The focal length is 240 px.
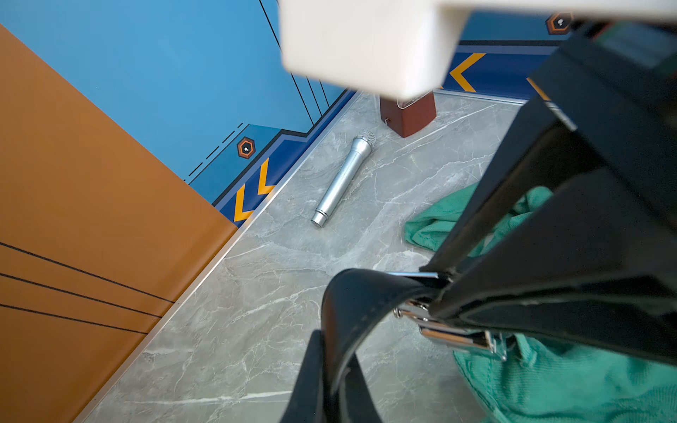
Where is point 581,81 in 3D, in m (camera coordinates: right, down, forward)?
(0.070, -0.033, 0.066)

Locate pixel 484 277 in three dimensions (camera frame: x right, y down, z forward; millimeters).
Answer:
(50, 21, 77)

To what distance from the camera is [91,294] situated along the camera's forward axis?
406mm

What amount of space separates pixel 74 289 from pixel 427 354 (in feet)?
1.829

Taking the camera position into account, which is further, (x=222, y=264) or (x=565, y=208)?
(x=222, y=264)

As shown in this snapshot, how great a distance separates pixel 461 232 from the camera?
9.9cm

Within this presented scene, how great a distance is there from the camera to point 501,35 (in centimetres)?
49.9

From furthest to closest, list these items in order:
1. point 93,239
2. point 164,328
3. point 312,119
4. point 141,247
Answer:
point 312,119, point 164,328, point 141,247, point 93,239

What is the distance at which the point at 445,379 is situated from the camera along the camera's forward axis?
30.2cm

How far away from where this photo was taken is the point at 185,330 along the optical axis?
1.503ft

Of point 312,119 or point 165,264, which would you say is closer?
point 165,264

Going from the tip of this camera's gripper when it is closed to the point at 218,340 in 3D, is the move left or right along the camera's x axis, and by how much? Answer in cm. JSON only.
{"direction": "left", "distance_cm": 20.3}

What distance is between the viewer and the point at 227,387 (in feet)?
1.246

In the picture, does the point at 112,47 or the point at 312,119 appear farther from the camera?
the point at 312,119

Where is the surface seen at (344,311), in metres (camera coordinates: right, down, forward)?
(0.005, 0.035, 0.085)

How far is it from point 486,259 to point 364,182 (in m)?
0.442

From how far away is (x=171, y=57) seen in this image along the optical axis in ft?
1.246

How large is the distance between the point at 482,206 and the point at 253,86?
51.8 cm

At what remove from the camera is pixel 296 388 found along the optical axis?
0.220 ft

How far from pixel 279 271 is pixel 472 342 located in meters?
0.390

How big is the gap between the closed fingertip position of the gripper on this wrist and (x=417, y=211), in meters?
0.380

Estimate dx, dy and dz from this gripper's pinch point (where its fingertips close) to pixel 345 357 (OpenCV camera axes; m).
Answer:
(0.004, -0.008, -0.024)

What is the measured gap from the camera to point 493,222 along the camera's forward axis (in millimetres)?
93

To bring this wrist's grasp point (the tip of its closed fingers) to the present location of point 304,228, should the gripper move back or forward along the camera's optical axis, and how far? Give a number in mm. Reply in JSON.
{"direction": "forward", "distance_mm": 403}

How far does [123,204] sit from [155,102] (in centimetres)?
16.8

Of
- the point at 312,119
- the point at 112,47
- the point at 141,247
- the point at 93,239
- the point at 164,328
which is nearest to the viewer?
the point at 112,47

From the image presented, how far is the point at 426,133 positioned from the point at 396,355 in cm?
42.1
